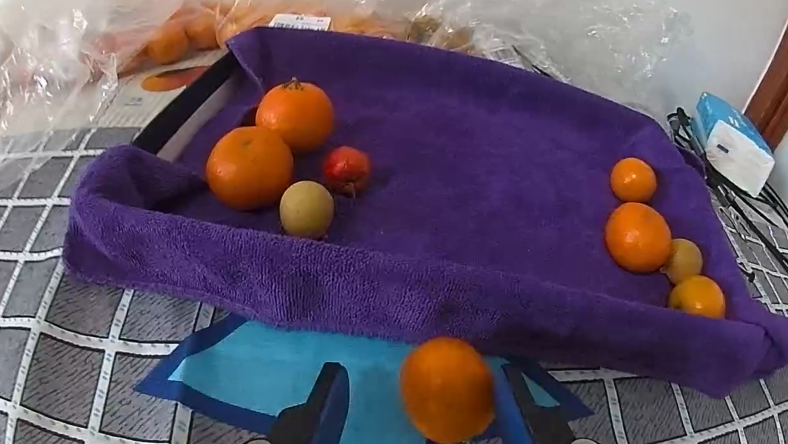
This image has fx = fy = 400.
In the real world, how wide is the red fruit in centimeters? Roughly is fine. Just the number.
2

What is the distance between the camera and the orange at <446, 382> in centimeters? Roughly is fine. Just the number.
12

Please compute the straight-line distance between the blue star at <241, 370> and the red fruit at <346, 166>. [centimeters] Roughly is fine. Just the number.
10

